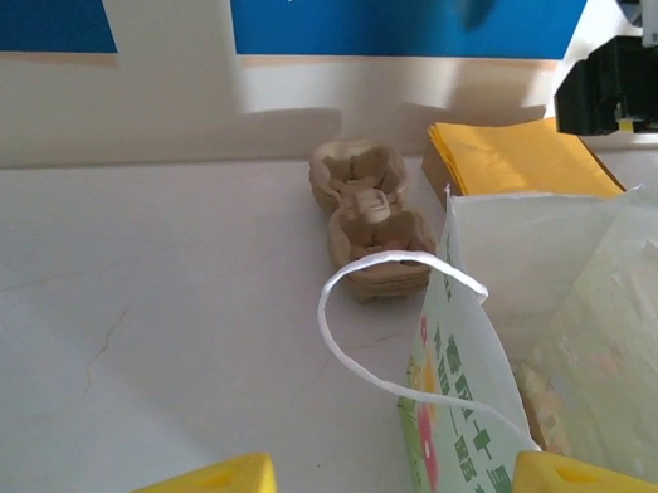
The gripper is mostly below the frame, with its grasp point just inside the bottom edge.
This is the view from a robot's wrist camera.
Prompt: Depth reading at the bag at (607, 288), in centimetres? Digits only.
Response: 31.1

Prompt: In which direction and by how much should the end effector translate sideways to align with the bag at (607, 288), in centimetres? Digits only. Use signs: + is right.
Response: +13.7

